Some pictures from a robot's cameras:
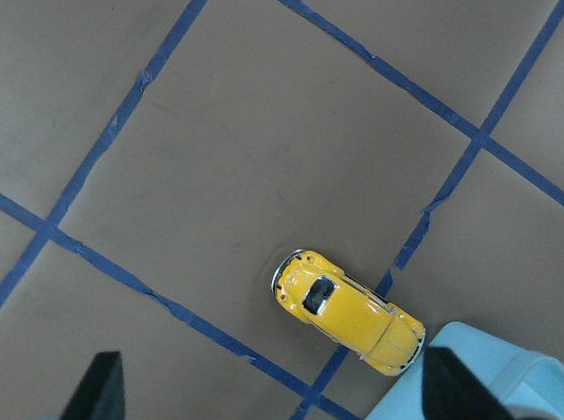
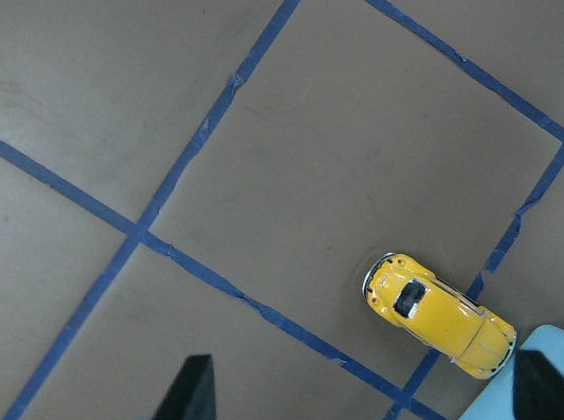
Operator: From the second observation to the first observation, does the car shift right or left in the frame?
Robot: left
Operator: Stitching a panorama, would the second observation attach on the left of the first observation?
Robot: yes
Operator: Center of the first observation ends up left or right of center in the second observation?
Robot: right
